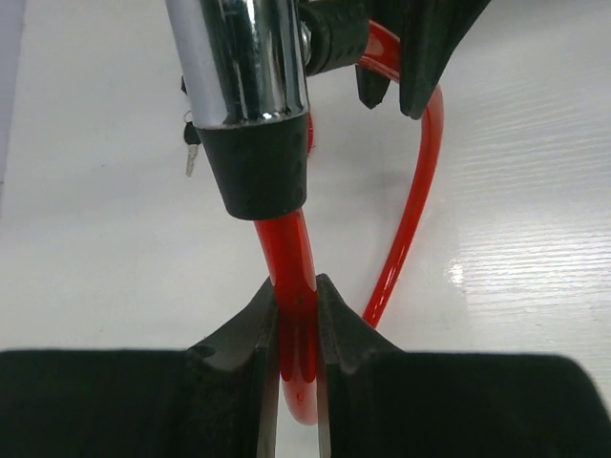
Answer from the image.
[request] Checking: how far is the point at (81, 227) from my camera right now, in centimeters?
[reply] 39
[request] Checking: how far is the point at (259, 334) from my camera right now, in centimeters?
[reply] 9
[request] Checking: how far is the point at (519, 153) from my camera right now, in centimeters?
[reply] 26
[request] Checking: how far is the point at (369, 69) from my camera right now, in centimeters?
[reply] 13
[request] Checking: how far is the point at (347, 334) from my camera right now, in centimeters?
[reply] 9
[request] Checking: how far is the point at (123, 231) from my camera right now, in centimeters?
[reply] 37
